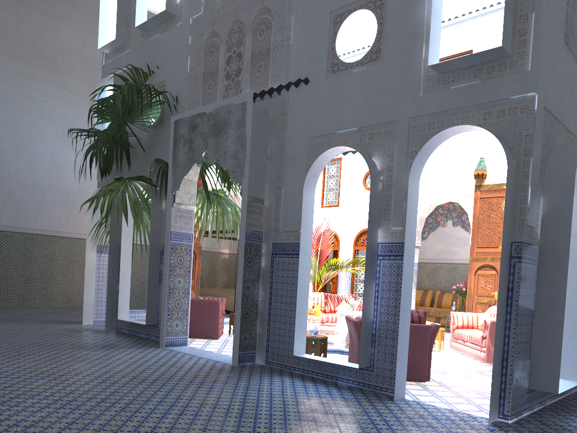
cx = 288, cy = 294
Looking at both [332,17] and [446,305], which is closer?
[332,17]

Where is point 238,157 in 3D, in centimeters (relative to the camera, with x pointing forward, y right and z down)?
(436, -45, -121)

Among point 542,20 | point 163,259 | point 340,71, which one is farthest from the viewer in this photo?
point 163,259

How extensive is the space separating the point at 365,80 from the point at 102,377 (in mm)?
2970

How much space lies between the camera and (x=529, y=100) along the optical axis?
297cm

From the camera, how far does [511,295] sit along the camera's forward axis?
302 centimetres

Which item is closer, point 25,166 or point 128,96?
point 128,96

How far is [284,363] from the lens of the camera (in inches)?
170

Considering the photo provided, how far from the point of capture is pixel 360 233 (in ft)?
30.8

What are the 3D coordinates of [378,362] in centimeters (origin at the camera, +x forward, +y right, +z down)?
(366, 67, 51)

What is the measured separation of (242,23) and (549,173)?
3.24 metres

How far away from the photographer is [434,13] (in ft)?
10.8

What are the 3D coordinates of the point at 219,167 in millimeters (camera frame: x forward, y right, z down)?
(5643, -789, -1449)

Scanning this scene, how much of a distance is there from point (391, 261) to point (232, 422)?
5.52 feet

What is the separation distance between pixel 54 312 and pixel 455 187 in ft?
22.7

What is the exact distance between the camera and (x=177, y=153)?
4.97m

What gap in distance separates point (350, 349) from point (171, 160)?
8.70ft

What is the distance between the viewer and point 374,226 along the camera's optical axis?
3.64 meters

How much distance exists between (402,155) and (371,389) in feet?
5.66

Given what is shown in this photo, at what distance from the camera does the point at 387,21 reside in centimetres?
365

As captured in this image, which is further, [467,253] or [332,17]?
[467,253]

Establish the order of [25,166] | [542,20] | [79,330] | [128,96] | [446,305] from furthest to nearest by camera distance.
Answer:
[446,305] > [25,166] > [79,330] > [128,96] > [542,20]

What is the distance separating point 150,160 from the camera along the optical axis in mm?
5877
